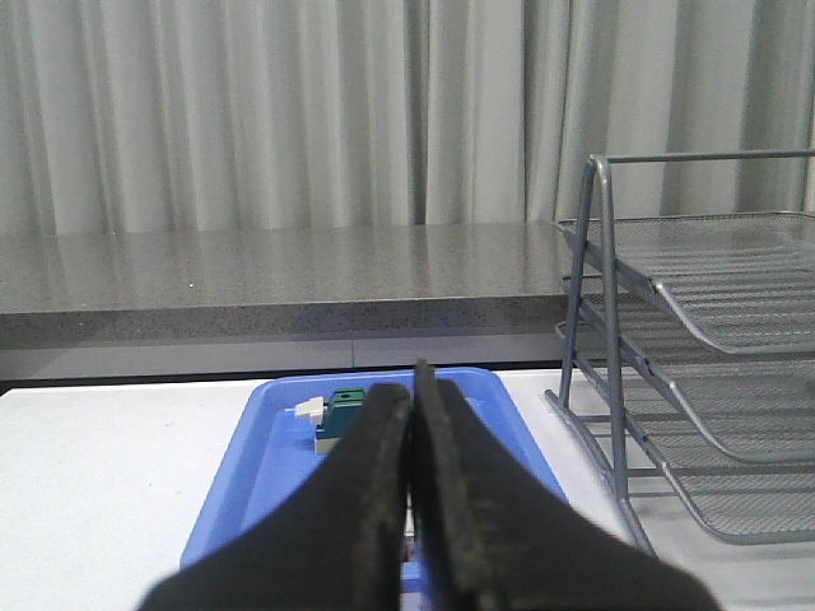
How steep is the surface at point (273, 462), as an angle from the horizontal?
0 degrees.

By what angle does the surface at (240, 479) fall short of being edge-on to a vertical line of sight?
26 degrees.

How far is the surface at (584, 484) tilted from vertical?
90 degrees.

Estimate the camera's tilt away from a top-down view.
74 degrees.

